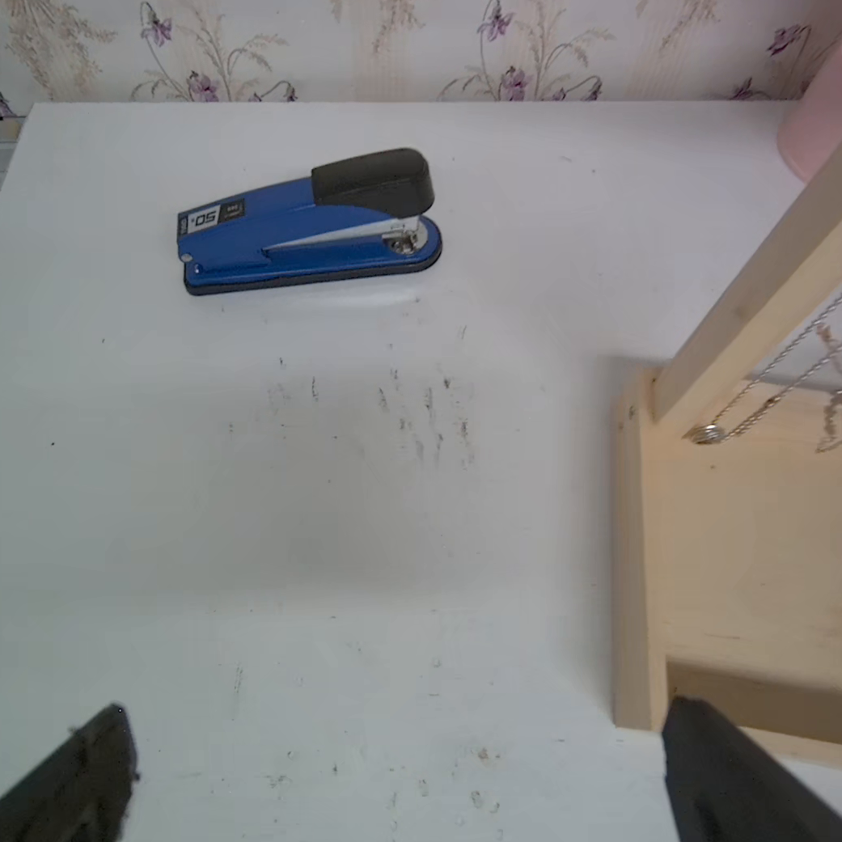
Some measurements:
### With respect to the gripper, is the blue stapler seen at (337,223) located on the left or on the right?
left

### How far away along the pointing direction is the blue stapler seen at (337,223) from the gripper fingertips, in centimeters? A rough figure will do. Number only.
25

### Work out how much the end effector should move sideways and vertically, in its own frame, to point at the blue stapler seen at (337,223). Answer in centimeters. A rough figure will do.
4 left, 4 up

